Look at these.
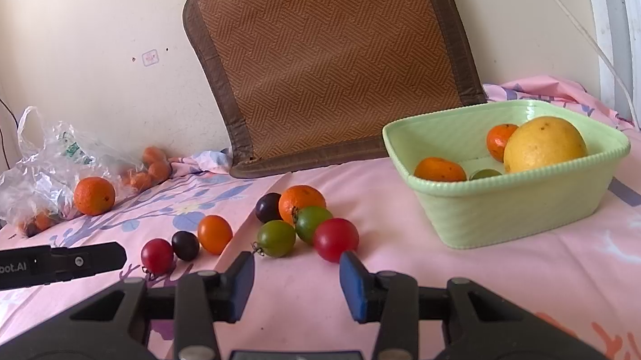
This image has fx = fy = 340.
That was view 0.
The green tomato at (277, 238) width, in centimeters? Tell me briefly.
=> The green tomato at (277, 238): about 2.8 cm.
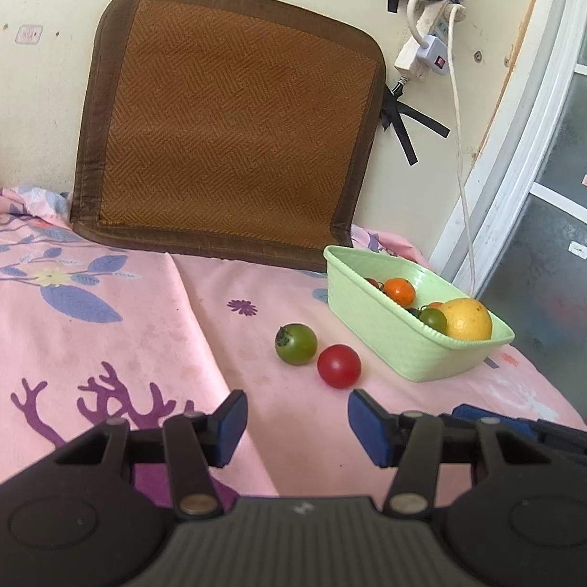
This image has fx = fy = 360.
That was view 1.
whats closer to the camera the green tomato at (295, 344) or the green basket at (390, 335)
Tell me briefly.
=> Closer: the green tomato
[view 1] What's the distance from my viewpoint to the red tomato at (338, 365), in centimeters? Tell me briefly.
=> I'd estimate 22.9 cm.
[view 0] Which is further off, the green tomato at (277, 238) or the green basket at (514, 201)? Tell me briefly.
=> the green tomato
